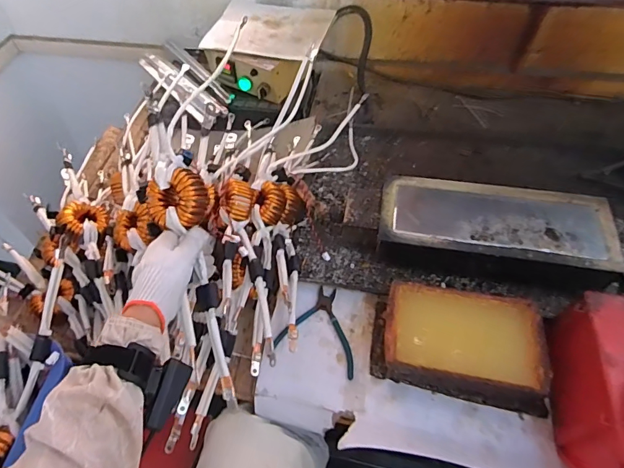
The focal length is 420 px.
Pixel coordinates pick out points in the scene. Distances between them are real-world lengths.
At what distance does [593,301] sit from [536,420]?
17.3 cm

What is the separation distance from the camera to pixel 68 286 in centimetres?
67.9

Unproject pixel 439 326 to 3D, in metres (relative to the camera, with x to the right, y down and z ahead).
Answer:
(0.174, 0.129, 0.592)

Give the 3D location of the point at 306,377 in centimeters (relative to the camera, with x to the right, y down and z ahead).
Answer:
(-1.0, 20.9, 60.3)

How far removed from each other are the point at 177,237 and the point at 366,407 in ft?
1.122

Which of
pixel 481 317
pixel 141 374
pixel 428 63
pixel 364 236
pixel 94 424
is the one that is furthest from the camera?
pixel 428 63

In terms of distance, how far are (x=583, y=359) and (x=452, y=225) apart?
9.45 inches

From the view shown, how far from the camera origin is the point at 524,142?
35.68 inches

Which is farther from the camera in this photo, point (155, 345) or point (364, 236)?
point (364, 236)

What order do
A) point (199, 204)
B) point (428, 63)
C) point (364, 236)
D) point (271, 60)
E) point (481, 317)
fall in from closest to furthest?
point (199, 204)
point (481, 317)
point (364, 236)
point (271, 60)
point (428, 63)

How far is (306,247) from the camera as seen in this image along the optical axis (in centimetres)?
74.0

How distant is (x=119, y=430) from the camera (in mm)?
341

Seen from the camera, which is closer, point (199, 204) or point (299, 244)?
point (199, 204)

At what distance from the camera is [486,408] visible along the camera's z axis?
1.920 feet

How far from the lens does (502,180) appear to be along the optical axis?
841 mm

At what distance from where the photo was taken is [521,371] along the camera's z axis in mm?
552

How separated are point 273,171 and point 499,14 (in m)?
0.611

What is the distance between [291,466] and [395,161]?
23.34 inches

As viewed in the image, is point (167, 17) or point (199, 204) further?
point (167, 17)

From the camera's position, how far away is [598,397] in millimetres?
500

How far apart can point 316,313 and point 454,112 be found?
60.6cm

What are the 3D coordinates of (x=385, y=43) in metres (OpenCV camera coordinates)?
(0.172, -0.454, 1.026)

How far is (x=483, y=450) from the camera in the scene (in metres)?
0.543
